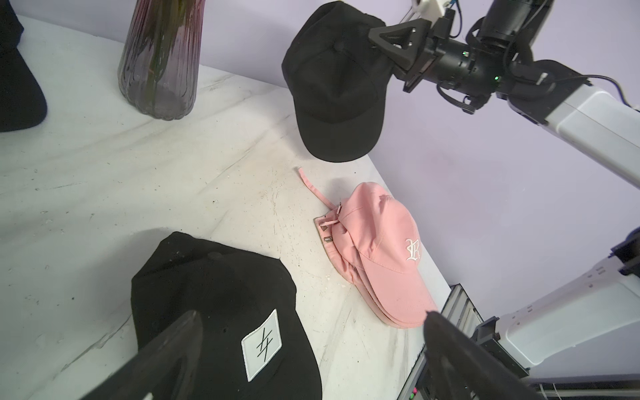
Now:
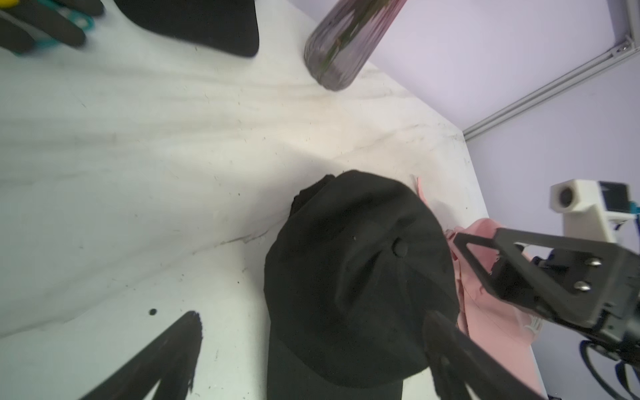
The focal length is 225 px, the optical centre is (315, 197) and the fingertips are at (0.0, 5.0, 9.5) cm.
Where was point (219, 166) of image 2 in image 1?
[27, 281]
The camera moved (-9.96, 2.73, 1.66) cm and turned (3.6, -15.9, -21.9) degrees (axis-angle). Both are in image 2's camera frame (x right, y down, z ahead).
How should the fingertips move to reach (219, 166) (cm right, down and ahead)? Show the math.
Match in image 1: (27, 281)
Lens distortion: small
With the camera's turn undone = (27, 281) rotated by (-3.6, 15.9, 21.9) degrees = (139, 197)
Shift in x = 139 - 219 = -80 px
Pixels from centre = 139 - 315 = -176 px
Depth = (focal length × move right - pixels from centre × move ahead) / shift = (225 × (-9.96) - (-176) × 1.66) / (-80) = (-2241 - (-292.16)) / (-80) = -1948.84 / (-80) = 24.4 cm
Right of the camera ≈ -10.5 cm
Down from the camera ≈ -3.1 cm
Offset = (right, down, depth) - fingertips = (-10.5, -3.1, 24.4) - (0.0, 5.0, 9.5) = (-10.5, -8.1, 14.9) cm
Between the fingers? no
